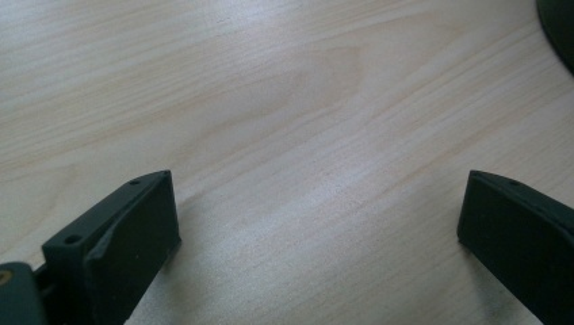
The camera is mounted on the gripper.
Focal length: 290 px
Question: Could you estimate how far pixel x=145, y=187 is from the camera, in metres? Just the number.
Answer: 0.08

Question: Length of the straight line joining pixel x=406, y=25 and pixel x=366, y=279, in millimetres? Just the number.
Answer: 143

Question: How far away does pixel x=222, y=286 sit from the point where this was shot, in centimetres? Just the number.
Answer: 11

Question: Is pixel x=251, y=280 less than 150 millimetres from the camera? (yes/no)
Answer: yes

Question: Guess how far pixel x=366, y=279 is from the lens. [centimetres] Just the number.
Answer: 11

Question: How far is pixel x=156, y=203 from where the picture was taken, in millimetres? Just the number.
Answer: 77

